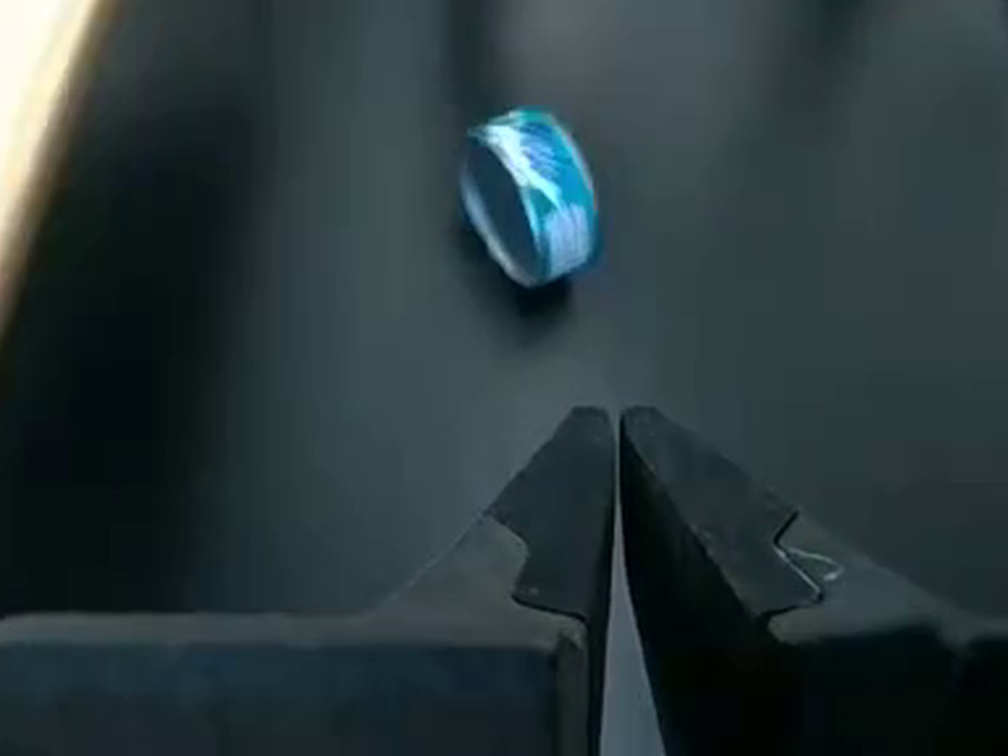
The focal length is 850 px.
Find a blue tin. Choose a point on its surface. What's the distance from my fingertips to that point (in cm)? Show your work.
Where the fingertips would meet: pixel (616, 440), depth ≈ 11.0 cm
Blue tin: pixel (531, 198), depth ≈ 39.6 cm
Ahead = object depth - fingertip depth = 39.6 - 11.0 = 28.6 cm
Right of the fingertips ≈ -1.3 cm
Down from the fingertips ≈ -6.3 cm
Total distance = √(ahead² + right² + down²) = √(28.6² + (-1.3)² + (-6.3)²) = 29.3 cm
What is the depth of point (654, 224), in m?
0.480
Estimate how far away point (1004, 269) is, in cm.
49.6
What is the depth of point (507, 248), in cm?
42.9
